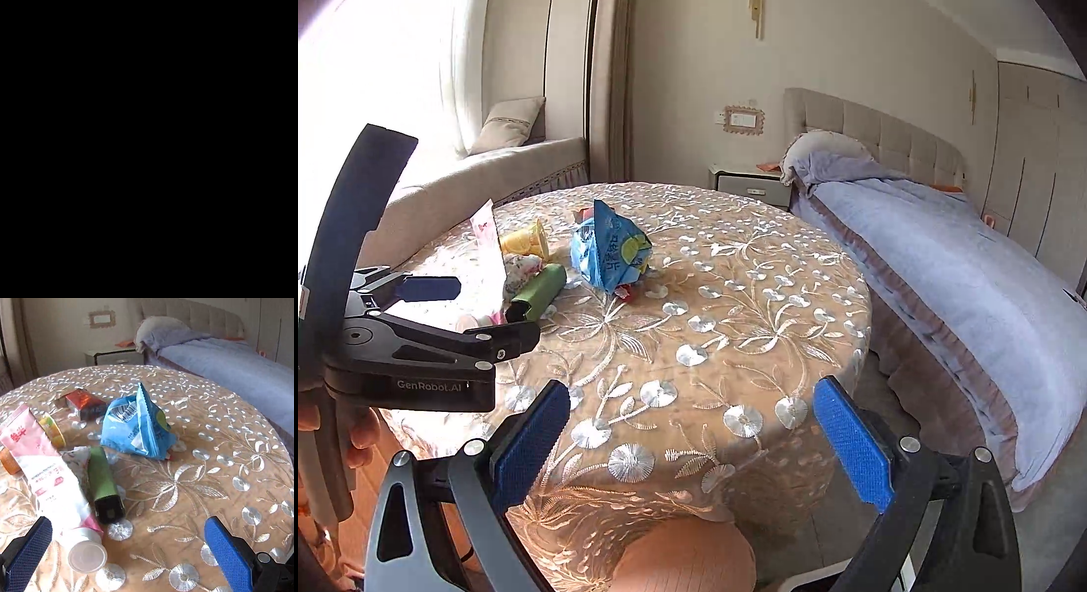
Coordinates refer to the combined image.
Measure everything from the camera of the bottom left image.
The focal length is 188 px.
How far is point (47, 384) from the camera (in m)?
0.498
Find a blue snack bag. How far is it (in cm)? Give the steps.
Pixel: (138, 426)
Edges: (112, 401), (155, 459)
Apparent span = √((155 - 112)² + (459 - 401)²) = 72 px
True span ≈ 8.3 cm
Distance = focal length · true span / apparent span = 188 · 8.3 / 72 = 21.7 cm
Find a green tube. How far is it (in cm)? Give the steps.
Pixel: (103, 483)
Edges: (88, 489), (114, 481)
Apparent span = √((114 - 88)² + (489 - 481)²) = 27 px
True span ≈ 2.6 cm
Distance = focal length · true span / apparent span = 188 · 2.6 / 27 = 18.1 cm
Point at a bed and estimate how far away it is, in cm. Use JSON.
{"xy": [263, 386], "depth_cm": 68.2}
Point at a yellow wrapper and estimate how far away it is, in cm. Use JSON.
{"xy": [52, 430], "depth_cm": 22.2}
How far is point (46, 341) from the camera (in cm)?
138.2
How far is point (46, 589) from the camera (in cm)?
12.3
